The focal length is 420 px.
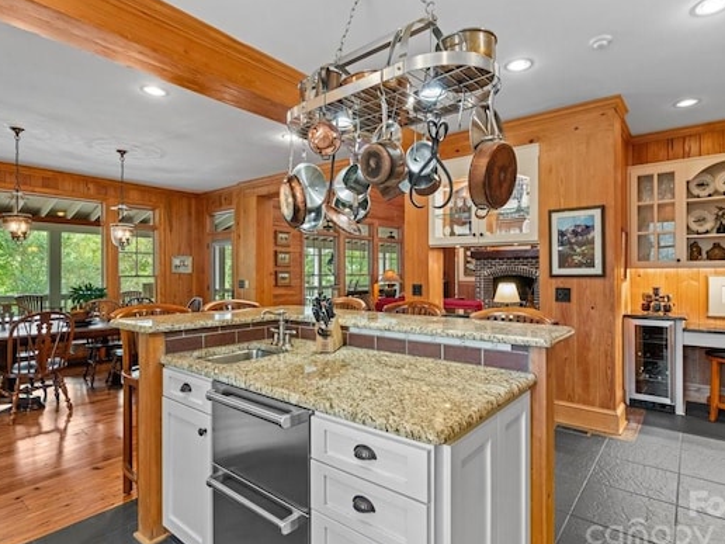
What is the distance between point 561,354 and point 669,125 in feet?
7.97

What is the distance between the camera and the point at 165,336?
2.10 metres

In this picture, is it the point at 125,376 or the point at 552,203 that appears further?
the point at 552,203

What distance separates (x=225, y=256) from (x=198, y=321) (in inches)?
218

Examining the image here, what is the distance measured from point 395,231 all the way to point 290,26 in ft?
21.8

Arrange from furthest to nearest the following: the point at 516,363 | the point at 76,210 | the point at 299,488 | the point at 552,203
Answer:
the point at 76,210 > the point at 552,203 > the point at 516,363 > the point at 299,488

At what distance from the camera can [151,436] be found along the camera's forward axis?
207 centimetres

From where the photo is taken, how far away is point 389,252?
880 centimetres

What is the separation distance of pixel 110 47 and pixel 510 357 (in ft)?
8.02

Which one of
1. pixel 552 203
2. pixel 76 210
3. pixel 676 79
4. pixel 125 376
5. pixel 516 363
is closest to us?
pixel 516 363

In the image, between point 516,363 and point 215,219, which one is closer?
point 516,363

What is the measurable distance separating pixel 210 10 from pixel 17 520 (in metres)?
2.86

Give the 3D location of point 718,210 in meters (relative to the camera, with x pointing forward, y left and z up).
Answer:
(3.74, -3.34, 0.58)

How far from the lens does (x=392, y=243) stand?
348 inches

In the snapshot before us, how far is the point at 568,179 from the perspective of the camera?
3479mm

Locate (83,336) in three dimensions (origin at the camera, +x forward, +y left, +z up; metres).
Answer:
(4.54, 2.90, -0.68)

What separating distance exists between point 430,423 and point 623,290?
135 inches

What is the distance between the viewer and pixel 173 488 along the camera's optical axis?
198 cm

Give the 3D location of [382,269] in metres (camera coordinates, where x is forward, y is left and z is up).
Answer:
(8.61, -0.44, 0.05)

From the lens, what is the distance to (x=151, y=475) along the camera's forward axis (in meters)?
2.06

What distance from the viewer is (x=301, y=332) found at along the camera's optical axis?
2.50m

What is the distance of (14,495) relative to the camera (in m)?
2.58

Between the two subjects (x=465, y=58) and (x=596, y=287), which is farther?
(x=596, y=287)
